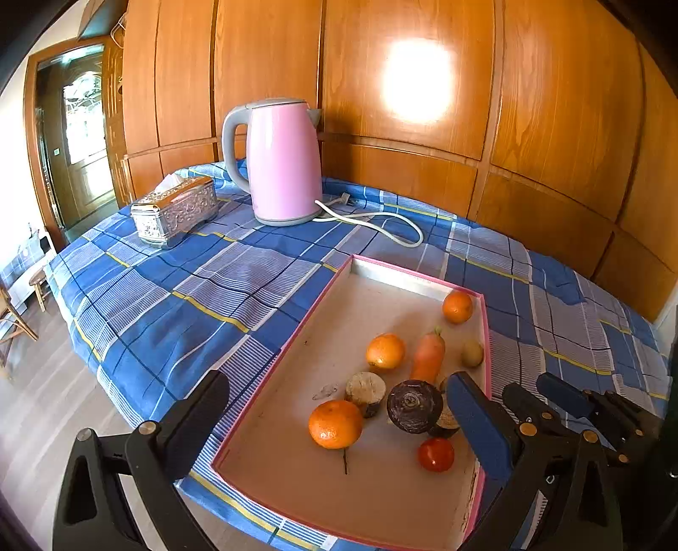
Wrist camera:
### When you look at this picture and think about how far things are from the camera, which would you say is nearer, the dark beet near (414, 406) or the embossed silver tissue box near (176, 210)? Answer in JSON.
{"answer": "dark beet"}

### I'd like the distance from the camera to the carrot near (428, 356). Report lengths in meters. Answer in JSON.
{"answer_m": 0.228}

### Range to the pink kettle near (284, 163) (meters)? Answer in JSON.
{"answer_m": 0.414}

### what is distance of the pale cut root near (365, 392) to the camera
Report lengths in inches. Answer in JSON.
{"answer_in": 7.8}

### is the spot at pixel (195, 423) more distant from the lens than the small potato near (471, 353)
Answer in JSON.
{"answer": false}

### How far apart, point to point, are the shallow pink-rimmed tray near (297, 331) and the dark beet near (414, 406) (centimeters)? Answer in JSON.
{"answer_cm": 12.5}

